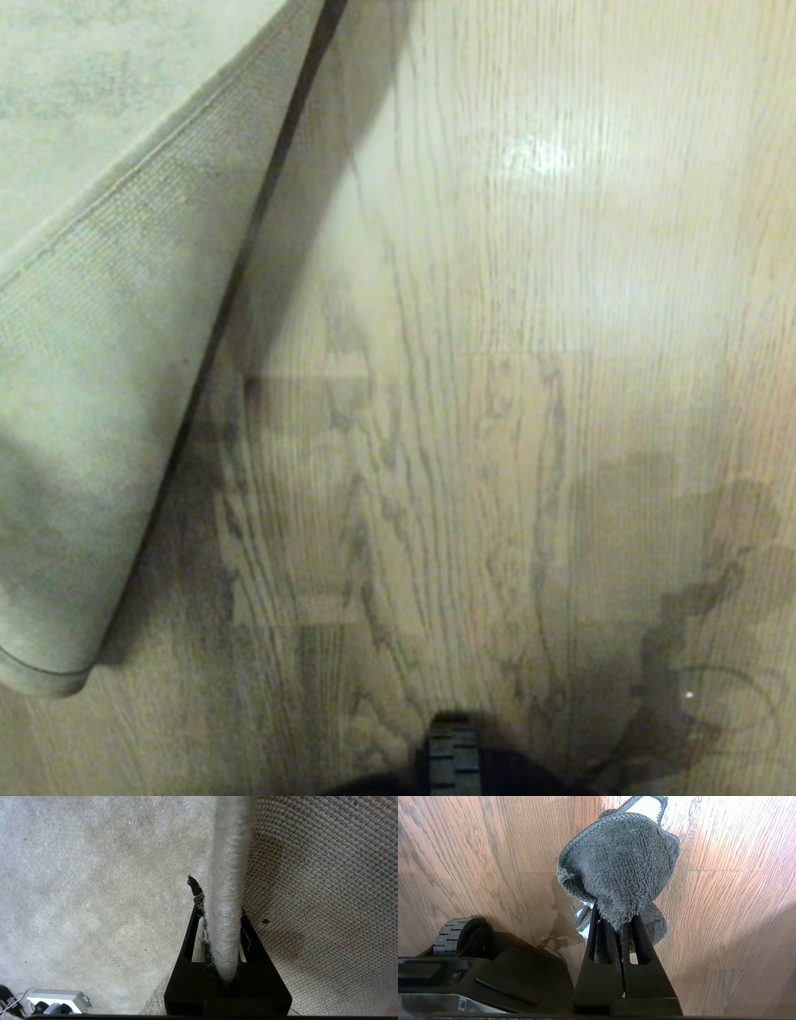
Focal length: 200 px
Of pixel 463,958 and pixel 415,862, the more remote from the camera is pixel 415,862.
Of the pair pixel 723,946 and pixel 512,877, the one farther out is pixel 723,946.
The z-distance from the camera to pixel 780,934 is 51.8 centimeters.
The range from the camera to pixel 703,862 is 44.1 centimeters.
